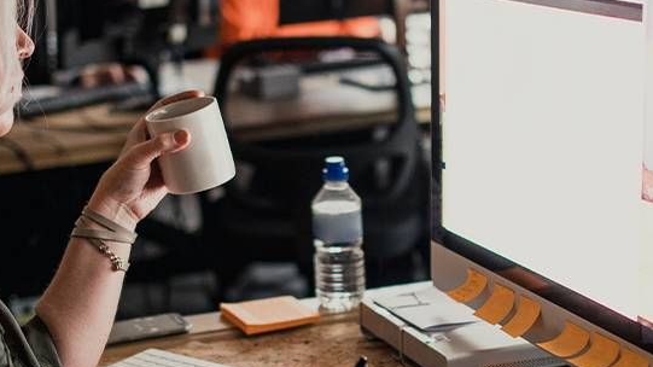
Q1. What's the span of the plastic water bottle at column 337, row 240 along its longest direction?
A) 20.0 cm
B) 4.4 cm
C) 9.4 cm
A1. A

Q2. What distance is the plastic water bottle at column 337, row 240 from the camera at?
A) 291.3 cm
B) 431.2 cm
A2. A

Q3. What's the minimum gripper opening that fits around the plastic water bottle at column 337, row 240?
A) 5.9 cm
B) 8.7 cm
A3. A

